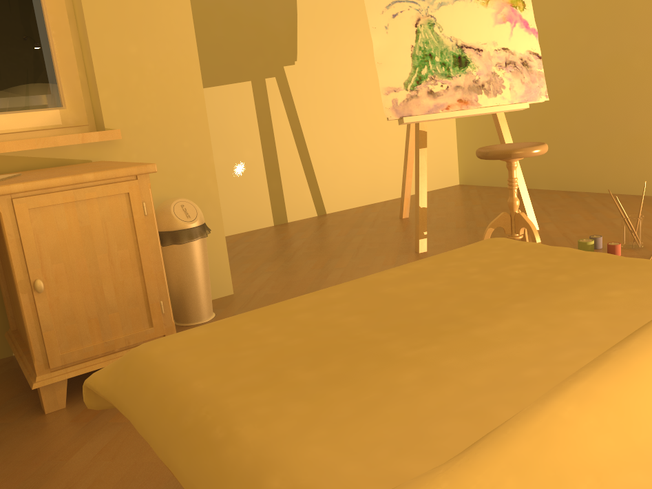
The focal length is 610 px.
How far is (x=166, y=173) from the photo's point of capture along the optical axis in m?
2.73

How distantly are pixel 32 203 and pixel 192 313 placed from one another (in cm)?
93

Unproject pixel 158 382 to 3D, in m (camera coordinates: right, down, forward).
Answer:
(-0.29, 0.24, 1.05)

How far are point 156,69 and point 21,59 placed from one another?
0.53m

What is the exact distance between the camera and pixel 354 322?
1188 mm

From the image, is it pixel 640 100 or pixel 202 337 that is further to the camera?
pixel 640 100

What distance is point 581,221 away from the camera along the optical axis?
3692 millimetres

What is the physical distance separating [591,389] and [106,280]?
1616 mm

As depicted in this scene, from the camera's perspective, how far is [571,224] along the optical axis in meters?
3.65

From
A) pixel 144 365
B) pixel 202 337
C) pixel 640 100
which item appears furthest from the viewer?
pixel 640 100

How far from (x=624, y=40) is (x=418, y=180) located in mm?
1991

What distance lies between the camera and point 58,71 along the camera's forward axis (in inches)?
101

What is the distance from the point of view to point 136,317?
2.04 meters

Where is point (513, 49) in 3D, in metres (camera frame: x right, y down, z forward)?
(1.08, -1.12, 3.50)

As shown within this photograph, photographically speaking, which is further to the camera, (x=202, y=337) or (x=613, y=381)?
(x=202, y=337)

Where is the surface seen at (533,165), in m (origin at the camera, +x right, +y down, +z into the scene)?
(1.70, -0.65, 4.98)

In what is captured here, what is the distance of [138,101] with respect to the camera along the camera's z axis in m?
2.62

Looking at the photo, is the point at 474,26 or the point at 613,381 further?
the point at 474,26

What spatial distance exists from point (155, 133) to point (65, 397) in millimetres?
1218

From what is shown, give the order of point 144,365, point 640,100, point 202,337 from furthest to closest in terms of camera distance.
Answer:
1. point 640,100
2. point 202,337
3. point 144,365

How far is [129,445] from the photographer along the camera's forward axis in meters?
1.67

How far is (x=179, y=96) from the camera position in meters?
2.72

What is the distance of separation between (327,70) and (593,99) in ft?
6.53
